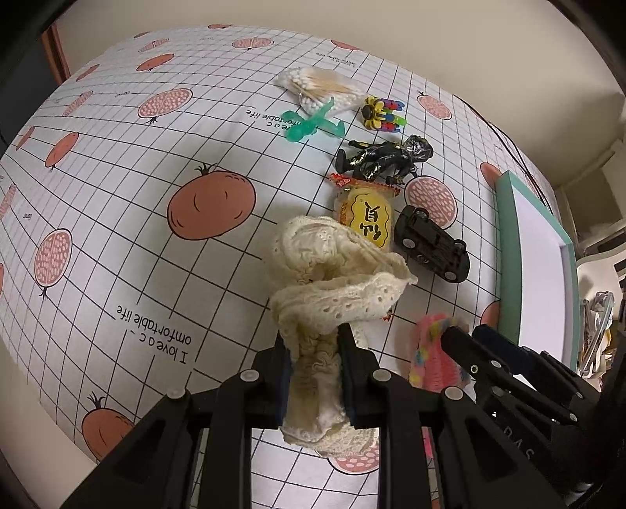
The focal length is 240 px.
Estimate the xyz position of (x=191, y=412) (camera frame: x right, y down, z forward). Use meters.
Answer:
(-0.038, 0.045, 0.059)

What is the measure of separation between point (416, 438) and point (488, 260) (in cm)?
21.2

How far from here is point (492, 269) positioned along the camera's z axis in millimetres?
187

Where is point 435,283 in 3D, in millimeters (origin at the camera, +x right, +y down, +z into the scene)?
(104, 13, 184)

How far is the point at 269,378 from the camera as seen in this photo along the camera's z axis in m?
0.07

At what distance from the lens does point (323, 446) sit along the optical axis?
0.274 feet

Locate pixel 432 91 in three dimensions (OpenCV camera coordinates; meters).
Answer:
(0.206, -0.301, 0.292)

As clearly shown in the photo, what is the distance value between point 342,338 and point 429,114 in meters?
0.34

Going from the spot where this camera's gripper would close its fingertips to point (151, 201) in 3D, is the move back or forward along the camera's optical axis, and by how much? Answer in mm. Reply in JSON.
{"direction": "forward", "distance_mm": 35}

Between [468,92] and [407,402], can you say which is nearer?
[407,402]

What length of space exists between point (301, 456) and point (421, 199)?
241 millimetres

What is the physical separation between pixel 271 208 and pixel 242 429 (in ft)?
0.50

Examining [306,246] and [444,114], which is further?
[444,114]

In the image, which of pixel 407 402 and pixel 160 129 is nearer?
pixel 407 402

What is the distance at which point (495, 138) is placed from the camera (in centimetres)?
25.3

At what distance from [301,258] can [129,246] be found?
5.73 inches

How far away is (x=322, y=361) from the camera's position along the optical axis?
0.09 metres

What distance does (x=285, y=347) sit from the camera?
9.3 cm

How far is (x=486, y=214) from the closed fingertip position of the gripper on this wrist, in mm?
226

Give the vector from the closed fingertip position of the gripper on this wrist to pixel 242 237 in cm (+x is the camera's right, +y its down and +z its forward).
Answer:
(-4.9, -5.6, 3.6)

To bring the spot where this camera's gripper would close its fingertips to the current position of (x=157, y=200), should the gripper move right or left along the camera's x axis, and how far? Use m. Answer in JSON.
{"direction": "left", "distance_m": 0.129}

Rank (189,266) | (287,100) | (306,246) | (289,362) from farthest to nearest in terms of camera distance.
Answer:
(287,100) > (189,266) > (306,246) > (289,362)

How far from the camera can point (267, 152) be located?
0.635ft

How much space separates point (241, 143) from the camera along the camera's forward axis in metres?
0.19

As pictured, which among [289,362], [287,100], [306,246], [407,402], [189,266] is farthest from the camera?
[287,100]

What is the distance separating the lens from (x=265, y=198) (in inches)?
7.05

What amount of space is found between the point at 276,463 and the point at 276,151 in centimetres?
24.7
